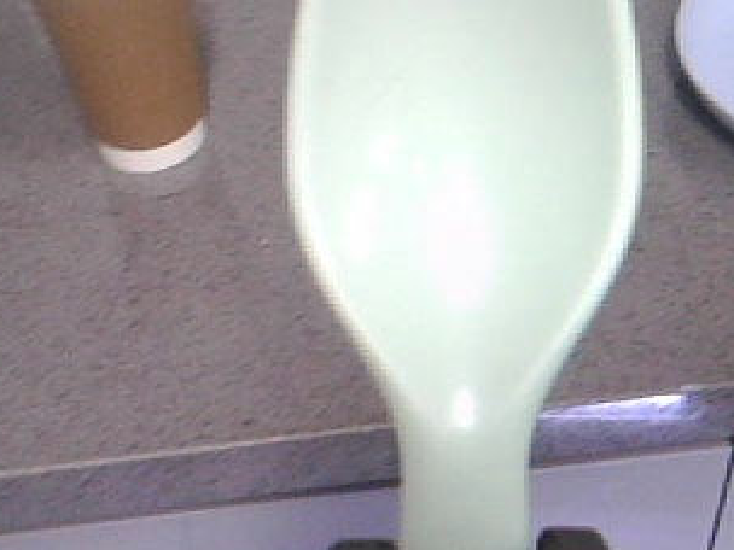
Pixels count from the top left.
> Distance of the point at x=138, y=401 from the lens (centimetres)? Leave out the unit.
54.9
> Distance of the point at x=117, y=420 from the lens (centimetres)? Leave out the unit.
54.3
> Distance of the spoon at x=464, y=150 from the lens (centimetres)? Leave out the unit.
13.5
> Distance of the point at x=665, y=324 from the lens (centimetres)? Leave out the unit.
55.3
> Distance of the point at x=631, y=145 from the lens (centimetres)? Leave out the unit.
13.4
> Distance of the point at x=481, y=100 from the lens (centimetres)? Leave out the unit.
13.6
